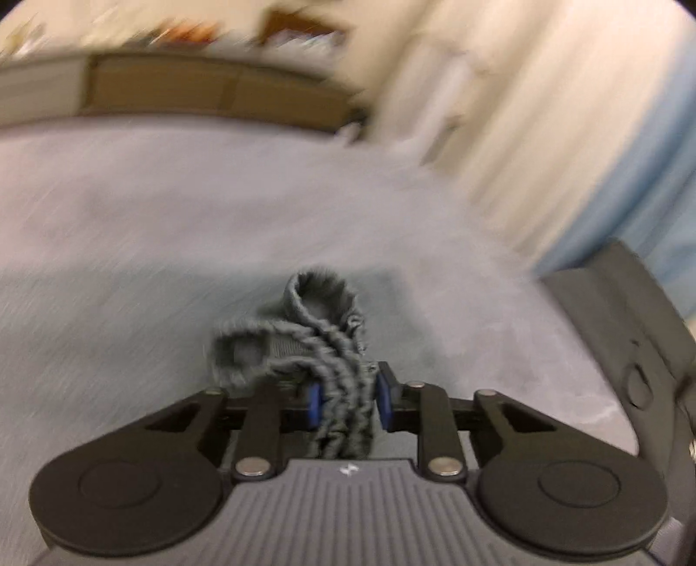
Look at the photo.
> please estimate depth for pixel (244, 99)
1.110 metres.
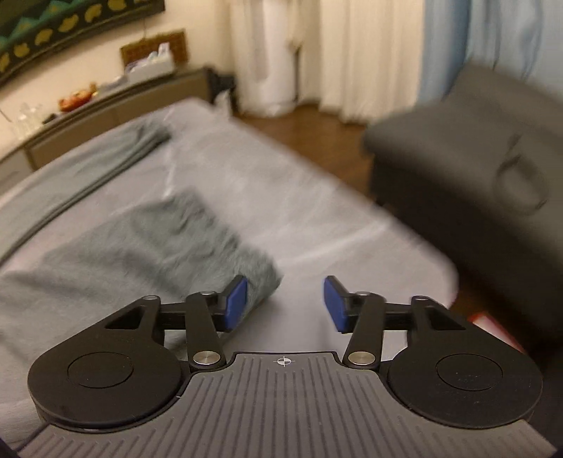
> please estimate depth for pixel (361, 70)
1.193 metres.
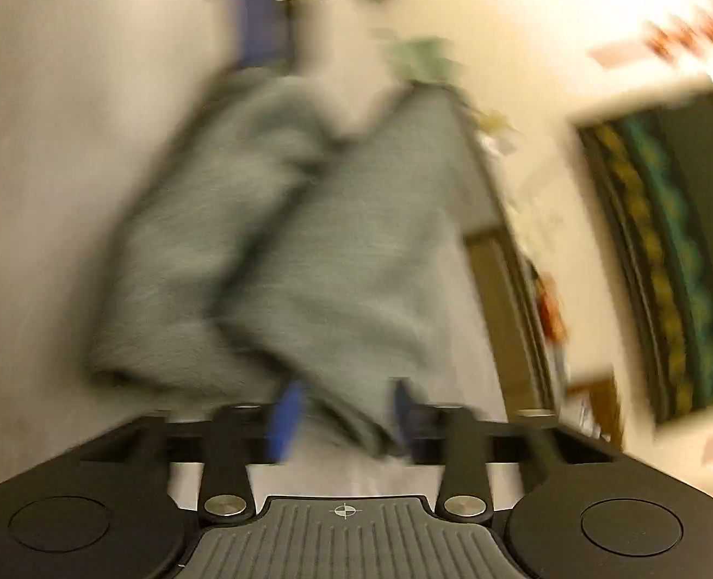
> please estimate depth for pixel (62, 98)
0.145 metres.
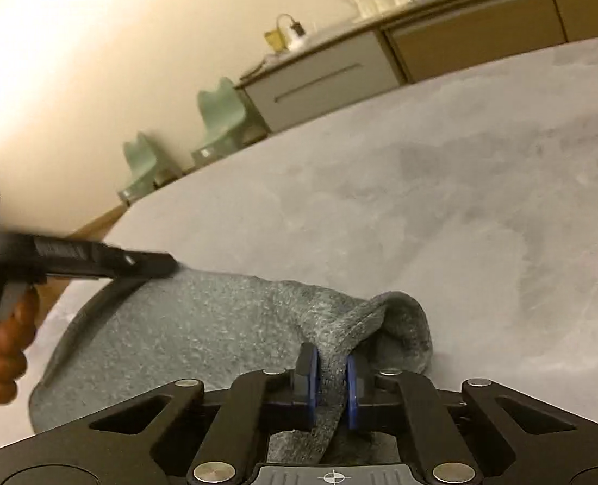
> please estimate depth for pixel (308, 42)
1.574 metres.
